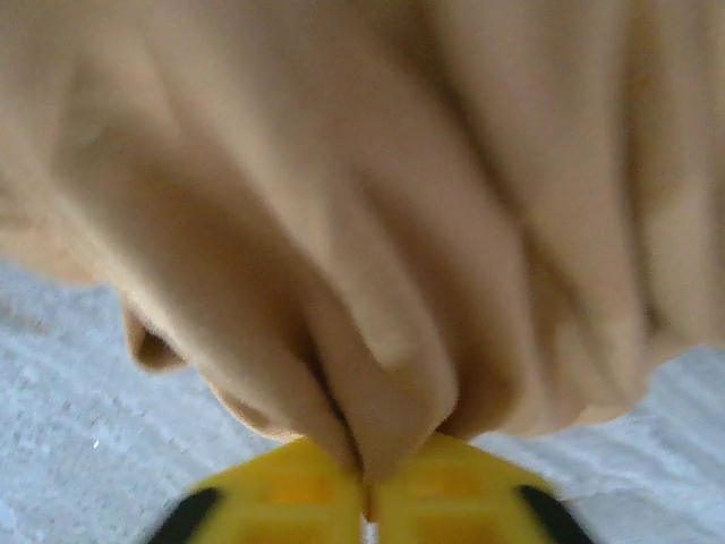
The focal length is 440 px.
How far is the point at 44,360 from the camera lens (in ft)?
0.37

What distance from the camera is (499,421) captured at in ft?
0.33

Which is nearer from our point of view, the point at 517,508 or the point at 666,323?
the point at 517,508

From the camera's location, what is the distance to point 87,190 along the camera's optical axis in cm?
9.5

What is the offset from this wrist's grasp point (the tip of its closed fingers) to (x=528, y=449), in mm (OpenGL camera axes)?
(42, -10, -21)

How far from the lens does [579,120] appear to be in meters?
0.09

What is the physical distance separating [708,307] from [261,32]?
0.11 meters

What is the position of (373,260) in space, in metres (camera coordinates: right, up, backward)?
(0.002, 0.003, -0.091)

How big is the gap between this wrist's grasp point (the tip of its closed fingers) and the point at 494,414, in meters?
0.03

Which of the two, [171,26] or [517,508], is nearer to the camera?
[517,508]

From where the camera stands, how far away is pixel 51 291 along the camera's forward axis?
0.11 m

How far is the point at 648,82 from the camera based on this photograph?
0.09 meters

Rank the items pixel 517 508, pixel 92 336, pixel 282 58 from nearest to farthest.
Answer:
pixel 517 508
pixel 282 58
pixel 92 336

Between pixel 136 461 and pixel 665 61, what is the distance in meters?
0.16

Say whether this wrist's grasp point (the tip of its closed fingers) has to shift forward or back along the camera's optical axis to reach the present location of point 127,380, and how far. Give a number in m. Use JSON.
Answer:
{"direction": "forward", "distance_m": 0.019}

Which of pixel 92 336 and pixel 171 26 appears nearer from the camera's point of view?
pixel 171 26

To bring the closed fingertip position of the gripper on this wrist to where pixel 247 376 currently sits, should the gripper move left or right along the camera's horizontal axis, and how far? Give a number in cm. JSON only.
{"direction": "left", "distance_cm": 2.5}

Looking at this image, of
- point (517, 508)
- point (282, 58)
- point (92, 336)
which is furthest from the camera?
point (92, 336)

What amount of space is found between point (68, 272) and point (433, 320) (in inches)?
3.42

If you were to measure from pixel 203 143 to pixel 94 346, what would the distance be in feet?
0.19

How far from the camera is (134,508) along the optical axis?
0.12 m

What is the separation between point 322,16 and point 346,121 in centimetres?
2.1

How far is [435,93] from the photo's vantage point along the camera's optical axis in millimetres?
93

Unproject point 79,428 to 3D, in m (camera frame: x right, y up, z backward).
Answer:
(-0.076, -0.042, -0.117)

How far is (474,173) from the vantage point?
95 millimetres

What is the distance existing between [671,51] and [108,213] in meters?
0.12

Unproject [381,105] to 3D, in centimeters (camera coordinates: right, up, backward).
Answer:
(0.4, 3.5, -9.1)
